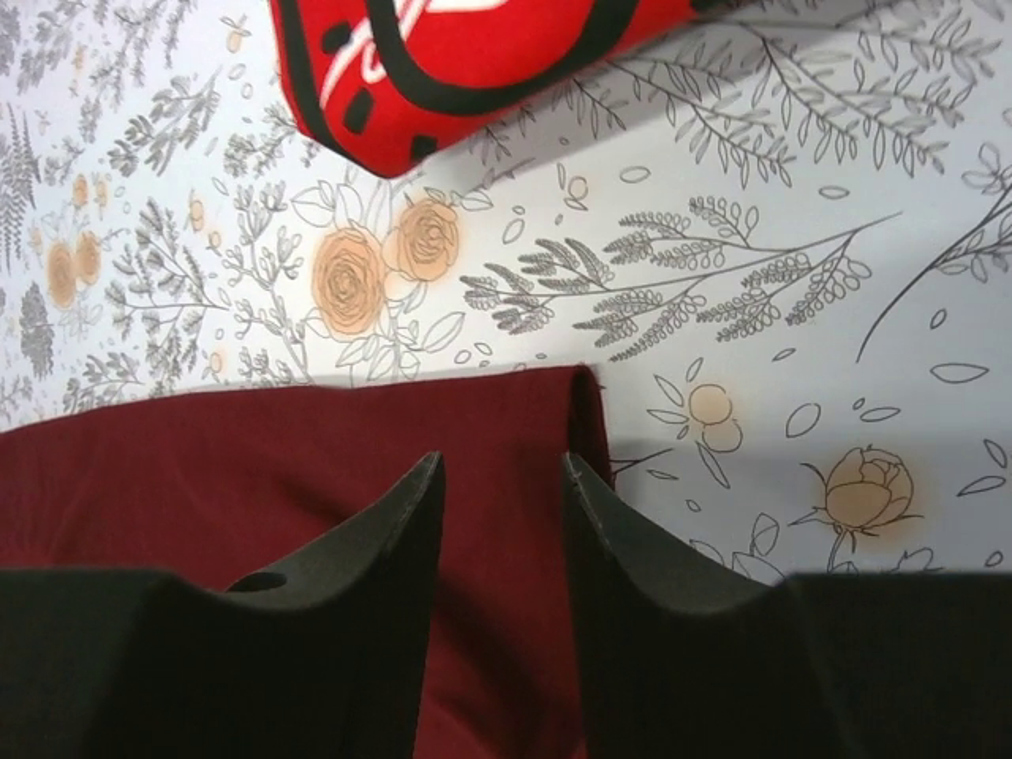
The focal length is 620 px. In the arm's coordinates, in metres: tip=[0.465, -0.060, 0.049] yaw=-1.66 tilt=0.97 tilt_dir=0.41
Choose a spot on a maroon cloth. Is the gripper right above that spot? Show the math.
Maroon cloth: pixel (206, 486)
Where the gripper would land: (562, 450)
Offset right in the picture ~ -0.187 m
Offset up in the picture ~ -0.034 m
Picture right, in the arm's axes = (cos(yaw), sin(yaw)) = (cos(-1.66), sin(-1.66)) = (-0.089, -0.996)
Picture up, in the arm's axes = (-sin(yaw), cos(yaw)) = (0.996, -0.089)
Move = offset right * picture right + offset up * picture up = -0.187 * (-0.089, -0.996) + (-0.034) * (0.996, -0.089) = (-0.017, 0.189) m
New position = tip + move = (0.465, -0.060) + (-0.017, 0.189) = (0.448, 0.129) m
Length of the move = sqrt((-0.017)**2 + 0.189**2) = 0.190 m
Lined up (within 0.02 m)? 0.190 >= 0.02, so no
